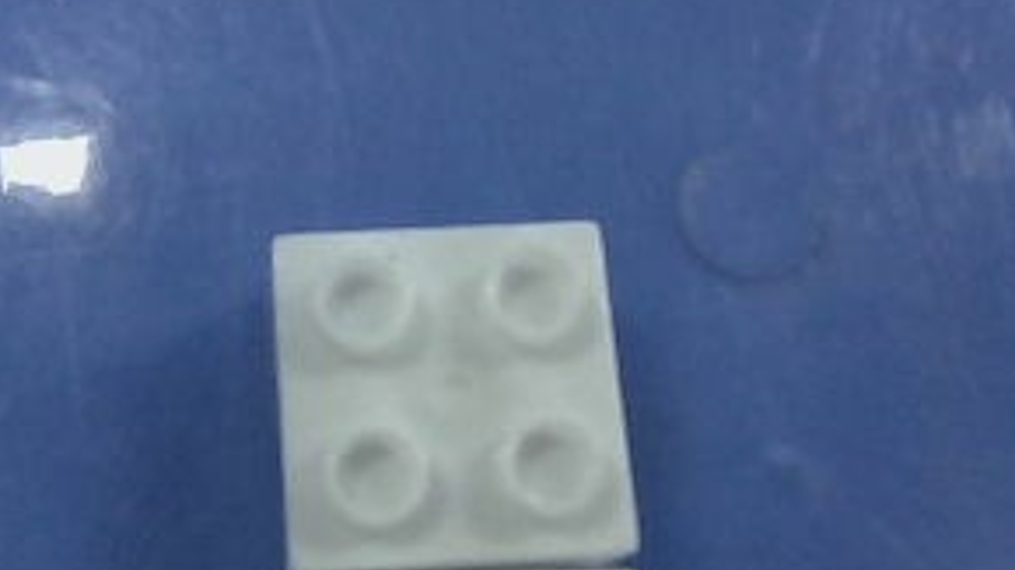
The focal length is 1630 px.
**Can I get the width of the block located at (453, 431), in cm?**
about 3.2 centimeters

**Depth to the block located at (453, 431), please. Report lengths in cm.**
about 15.4 centimeters

